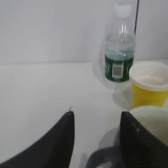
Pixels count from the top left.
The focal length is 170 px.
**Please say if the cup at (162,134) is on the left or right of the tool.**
right

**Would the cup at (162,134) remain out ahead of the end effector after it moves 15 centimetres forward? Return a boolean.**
false

